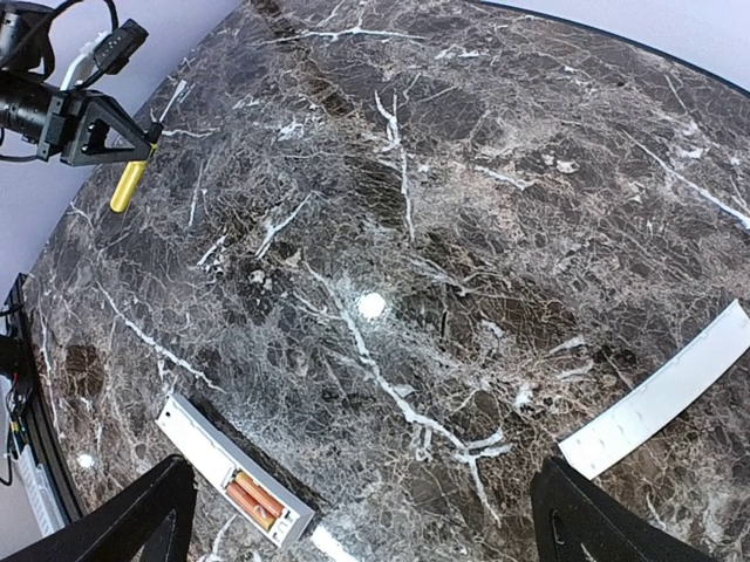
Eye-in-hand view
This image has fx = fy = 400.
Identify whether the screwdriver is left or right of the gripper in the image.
left
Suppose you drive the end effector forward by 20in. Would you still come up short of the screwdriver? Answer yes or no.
no
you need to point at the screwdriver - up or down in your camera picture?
up
